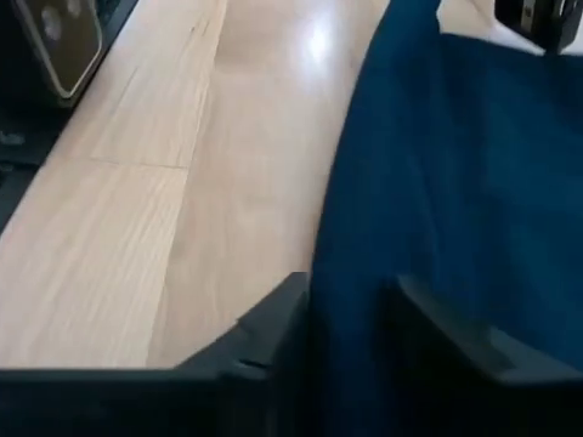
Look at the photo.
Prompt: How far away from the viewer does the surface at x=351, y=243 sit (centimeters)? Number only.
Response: 11.8

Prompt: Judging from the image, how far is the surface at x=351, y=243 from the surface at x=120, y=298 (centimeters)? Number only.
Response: 6.4

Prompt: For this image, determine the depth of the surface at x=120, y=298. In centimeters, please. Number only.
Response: 9.9

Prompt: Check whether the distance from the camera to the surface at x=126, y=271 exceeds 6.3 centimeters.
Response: yes

